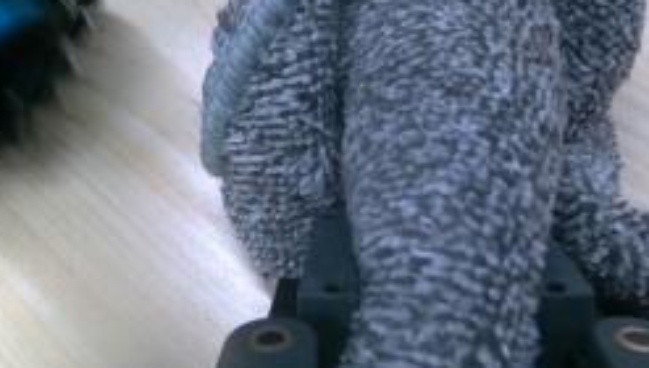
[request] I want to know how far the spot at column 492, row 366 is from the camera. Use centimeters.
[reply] Around 6 cm
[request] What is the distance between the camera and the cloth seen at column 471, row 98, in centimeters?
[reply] Around 8 cm
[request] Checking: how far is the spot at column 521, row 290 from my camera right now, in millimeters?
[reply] Around 68 mm
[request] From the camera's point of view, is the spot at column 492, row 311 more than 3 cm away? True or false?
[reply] True
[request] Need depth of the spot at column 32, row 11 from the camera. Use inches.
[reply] Around 4 in
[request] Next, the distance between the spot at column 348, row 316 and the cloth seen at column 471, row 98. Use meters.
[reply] Around 0.03 m
